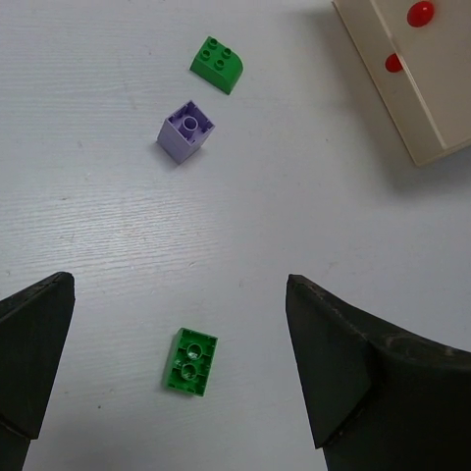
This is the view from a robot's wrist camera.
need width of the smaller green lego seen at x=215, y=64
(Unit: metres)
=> 0.046
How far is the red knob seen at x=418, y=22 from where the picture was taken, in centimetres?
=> 32.2
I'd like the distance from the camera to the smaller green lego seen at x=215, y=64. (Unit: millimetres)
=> 368
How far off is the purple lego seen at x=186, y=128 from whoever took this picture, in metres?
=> 0.322
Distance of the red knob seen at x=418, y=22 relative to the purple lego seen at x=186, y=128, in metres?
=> 0.216
